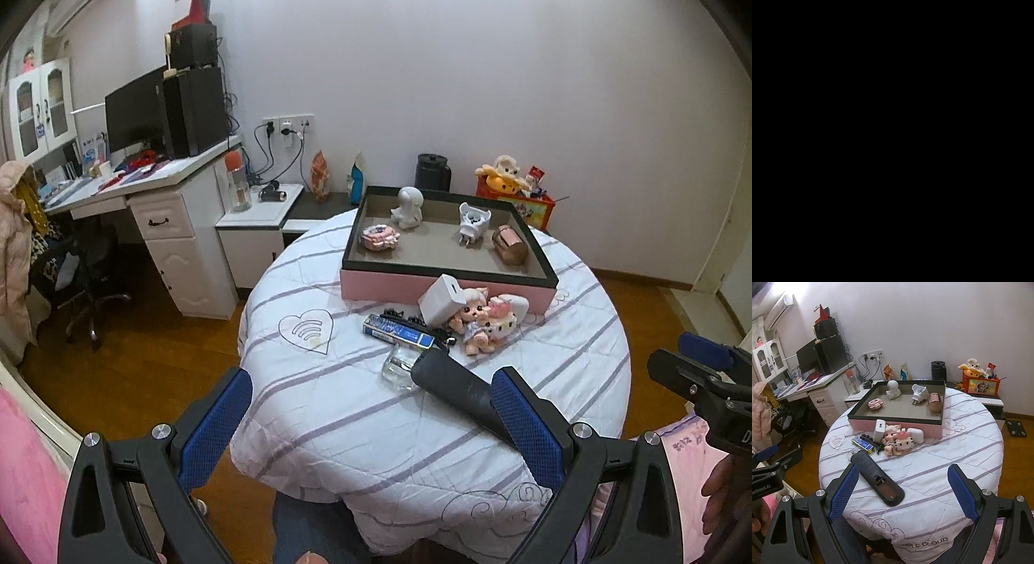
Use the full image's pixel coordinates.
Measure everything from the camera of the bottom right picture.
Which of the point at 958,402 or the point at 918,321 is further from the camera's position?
the point at 918,321

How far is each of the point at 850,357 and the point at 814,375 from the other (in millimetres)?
492

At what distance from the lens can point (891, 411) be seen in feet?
1.522

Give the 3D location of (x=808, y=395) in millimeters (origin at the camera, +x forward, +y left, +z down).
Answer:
(1161, 869, -296)

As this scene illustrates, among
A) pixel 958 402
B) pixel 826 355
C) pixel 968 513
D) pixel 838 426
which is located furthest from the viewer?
pixel 826 355

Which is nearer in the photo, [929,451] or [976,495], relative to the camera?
[976,495]

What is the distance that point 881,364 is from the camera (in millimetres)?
1343

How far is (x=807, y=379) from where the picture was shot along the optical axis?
140.0 centimetres

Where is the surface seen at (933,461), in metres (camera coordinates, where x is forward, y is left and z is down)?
(0.281, -0.091, 0.086)

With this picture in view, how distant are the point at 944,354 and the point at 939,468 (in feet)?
3.838

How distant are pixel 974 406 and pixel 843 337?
58.98 inches

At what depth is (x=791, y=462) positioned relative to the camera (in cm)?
13.4

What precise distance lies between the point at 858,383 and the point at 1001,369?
156.5cm

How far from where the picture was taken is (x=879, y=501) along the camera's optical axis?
0.770ft

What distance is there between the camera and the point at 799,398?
123.6cm

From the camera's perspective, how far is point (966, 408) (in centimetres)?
39.5

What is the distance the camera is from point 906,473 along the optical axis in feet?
0.903
